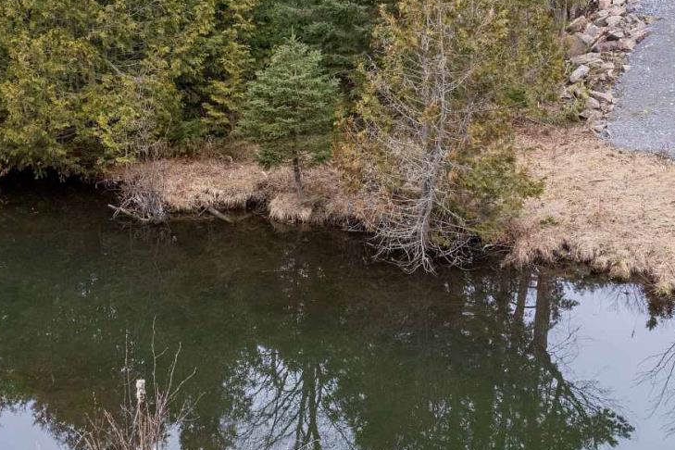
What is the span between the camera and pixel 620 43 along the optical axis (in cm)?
2410

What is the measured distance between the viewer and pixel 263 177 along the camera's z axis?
1977cm

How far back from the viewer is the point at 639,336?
14566 mm

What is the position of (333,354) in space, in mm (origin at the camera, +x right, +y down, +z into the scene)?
(-54, 1963, 14355)

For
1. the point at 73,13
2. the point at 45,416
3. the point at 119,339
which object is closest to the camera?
the point at 45,416

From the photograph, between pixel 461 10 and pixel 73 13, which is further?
pixel 73 13

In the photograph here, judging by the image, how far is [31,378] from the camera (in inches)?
530

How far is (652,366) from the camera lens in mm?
13753

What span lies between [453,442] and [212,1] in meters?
11.6

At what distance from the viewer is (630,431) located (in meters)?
12.4

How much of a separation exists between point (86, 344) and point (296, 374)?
336 centimetres

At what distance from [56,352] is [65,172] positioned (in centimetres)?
762

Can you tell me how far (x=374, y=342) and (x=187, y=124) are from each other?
8.16 meters

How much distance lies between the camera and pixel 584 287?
52.2 ft

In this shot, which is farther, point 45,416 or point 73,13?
point 73,13

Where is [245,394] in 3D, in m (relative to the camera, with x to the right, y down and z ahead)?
(-1.30, 2.38, 13.27)

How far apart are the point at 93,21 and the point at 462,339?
1043 centimetres

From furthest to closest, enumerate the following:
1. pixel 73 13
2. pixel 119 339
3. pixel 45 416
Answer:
1. pixel 73 13
2. pixel 119 339
3. pixel 45 416

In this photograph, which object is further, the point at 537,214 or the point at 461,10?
the point at 537,214

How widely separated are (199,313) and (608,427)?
22.4 feet

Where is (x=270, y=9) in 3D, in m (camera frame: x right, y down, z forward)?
(-1.53, -4.96, 20.64)

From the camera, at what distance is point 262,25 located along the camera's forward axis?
68.4 feet

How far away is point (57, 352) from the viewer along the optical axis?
14227mm
